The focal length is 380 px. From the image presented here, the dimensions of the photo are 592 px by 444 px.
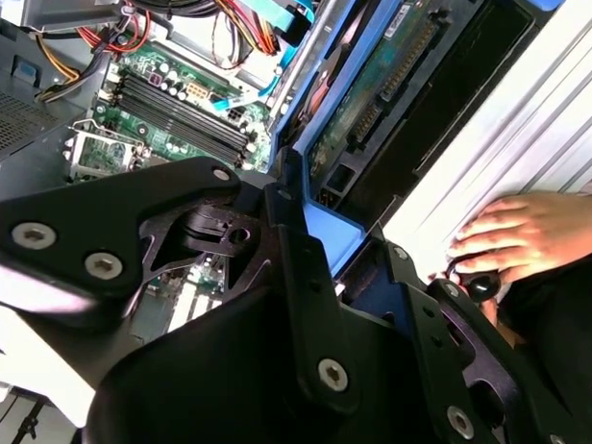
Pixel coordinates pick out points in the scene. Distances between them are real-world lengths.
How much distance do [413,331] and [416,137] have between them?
0.064 metres

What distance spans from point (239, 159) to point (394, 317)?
0.320 metres

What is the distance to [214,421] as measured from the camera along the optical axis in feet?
0.189

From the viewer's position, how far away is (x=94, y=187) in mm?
82

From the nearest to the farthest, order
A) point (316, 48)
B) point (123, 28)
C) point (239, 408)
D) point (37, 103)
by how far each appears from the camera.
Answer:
point (239, 408) < point (316, 48) < point (123, 28) < point (37, 103)

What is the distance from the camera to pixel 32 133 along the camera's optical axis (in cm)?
31.5

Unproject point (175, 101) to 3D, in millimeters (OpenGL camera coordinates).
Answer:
(-117, 118, -367)

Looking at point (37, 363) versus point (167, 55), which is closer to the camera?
point (37, 363)

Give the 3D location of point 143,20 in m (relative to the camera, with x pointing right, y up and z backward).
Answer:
(-0.138, 0.182, -0.338)

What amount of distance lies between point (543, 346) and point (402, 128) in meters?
0.657

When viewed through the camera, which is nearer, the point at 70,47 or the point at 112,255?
the point at 112,255

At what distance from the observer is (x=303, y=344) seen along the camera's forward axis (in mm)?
69

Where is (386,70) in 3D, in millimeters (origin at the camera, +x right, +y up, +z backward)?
(29, 49, -121)

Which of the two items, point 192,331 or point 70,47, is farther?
point 70,47

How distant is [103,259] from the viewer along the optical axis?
6.8 cm

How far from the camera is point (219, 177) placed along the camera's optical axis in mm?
107

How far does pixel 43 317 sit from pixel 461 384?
0.082 meters

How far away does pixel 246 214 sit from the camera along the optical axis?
11.2 centimetres

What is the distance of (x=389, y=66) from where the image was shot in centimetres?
12.1

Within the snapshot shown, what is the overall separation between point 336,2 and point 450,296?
18.2cm

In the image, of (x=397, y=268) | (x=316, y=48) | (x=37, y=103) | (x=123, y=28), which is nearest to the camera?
(x=397, y=268)

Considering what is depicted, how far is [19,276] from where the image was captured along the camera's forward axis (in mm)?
60

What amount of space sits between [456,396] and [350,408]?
1.10 inches
